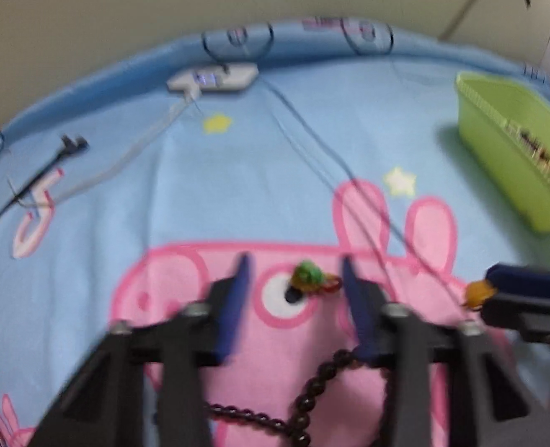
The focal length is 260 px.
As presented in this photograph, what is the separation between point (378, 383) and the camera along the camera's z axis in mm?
100

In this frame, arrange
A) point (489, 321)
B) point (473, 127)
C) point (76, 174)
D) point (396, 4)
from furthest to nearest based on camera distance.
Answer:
point (396, 4) > point (76, 174) > point (473, 127) > point (489, 321)

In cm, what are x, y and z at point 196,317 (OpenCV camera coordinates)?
(-2.6, 3.1, 7.8)

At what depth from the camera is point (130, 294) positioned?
0.423ft

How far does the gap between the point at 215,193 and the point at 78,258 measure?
0.366 feet

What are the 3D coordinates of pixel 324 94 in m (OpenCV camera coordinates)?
(0.046, -0.122, 0.220)

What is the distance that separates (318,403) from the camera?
98 millimetres

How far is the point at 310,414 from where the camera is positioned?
9.5cm

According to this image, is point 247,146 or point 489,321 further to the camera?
point 247,146

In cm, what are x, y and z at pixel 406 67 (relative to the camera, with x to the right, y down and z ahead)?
(15.8, -18.8, 24.3)

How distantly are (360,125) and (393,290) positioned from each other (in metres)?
0.14

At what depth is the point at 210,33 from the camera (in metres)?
0.23

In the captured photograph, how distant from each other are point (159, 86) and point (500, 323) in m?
0.35

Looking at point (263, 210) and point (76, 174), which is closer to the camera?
point (263, 210)

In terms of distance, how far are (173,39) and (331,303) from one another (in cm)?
30.9

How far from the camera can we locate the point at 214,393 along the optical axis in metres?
0.10

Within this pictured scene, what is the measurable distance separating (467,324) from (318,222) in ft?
0.33

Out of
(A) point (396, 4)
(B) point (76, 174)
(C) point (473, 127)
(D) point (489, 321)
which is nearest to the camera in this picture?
(D) point (489, 321)

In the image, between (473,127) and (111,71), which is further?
(111,71)

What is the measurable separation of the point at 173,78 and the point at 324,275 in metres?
0.26

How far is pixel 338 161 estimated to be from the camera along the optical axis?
0.567 feet

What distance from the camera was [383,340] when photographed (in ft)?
0.22

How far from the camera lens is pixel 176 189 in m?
0.17
